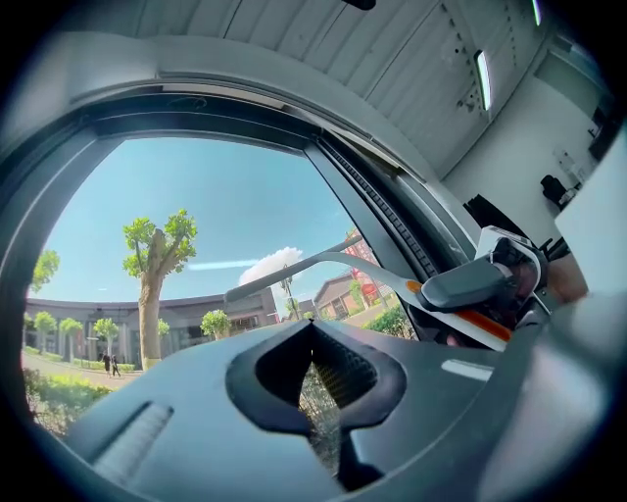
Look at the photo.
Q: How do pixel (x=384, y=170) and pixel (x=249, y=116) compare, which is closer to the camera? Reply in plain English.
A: It's pixel (x=249, y=116).
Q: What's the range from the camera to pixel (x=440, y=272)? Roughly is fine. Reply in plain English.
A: The depth is 8 in.
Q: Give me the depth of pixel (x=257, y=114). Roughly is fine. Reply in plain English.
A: About 12 in from the camera.
